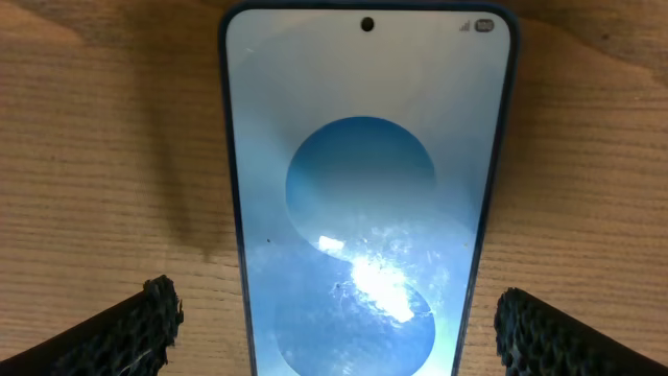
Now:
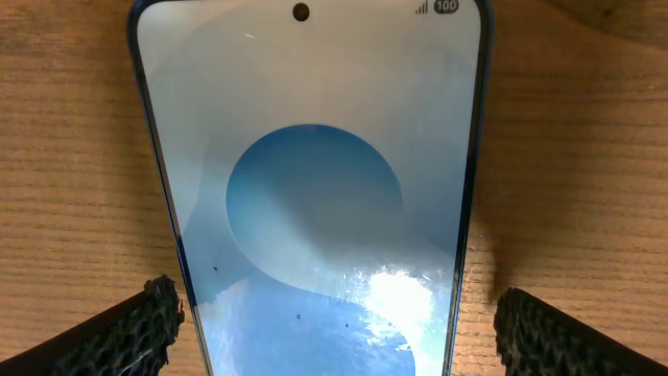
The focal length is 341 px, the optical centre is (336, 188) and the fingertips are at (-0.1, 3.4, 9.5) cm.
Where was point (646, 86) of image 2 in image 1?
[633, 97]
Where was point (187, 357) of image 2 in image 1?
[225, 327]
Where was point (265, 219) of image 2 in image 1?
[317, 197]
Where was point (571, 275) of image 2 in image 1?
[567, 254]
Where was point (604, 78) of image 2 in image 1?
[601, 90]
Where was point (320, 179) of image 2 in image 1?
[369, 163]
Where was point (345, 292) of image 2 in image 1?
[380, 263]
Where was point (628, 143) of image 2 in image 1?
[618, 143]
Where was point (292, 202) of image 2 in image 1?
[342, 183]
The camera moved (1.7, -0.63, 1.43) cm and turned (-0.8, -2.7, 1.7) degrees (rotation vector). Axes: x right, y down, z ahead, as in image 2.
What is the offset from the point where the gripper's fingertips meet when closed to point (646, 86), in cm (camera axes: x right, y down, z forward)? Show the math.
In image 1: (633, 97)
Lens distortion: small
Without the rotation = (633, 97) rotated by (0.8, 2.7, -1.7) degrees = (661, 78)
Shift in x = 661 − 646 = 15 px
Pixels from centre = 661 − 336 = 325 px
Depth = (focal length × move right − pixels from centre × move ahead) / shift = (341 × 1.7 − 325 × 1.43) / 15 = (579.7 − 464.75) / 15 = 114.95 / 15 = 7.7 cm
Right of the camera = (x − centre x) × depth / focal length = (646 − 336) × 7.7 / 341 = 7.0 cm
Down from the camera = (y − centre y) × depth / focal length = (86 − 188) × 7.7 / 341 = -2.3 cm
Offset = (right, down, depth) − fingertips = (7.0, -2.3, 7.7) − (-0.1, 3.4, 9.5) = (7.1, -5.7, -1.8) cm
Between the fingers? no
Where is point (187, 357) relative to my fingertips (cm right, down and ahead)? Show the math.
In image 1: (225, 327)
Lens distortion: small
Without the rotation = (225, 327) rotated by (0.8, 2.7, -1.7) degrees = (247, 323)
Shift in x = 247 − 187 = 60 px
Pixels from centre = 247 − 336 = -89 px
Depth = (focal length × move right − pixels from centre × move ahead) / shift = (341 × 1.7 − (-89) × 1.43) / 60 = (579.7 − (-127.27)) / 60 = 706.97 / 60 = 11.8 cm
Right of the camera = (x − centre x) × depth / focal length = (187 − 336) × 11.8 / 341 = -5.2 cm
Down from the camera = (y − centre y) × depth / focal length = (357 − 188) × 11.8 / 341 = 5.8 cm
Offset = (right, down, depth) − fingertips = (-5.2, 5.8, 11.8) − (-0.1, 3.4, 9.5) = (-5.1, 2.4, 2.3) cm
Between the fingers? no
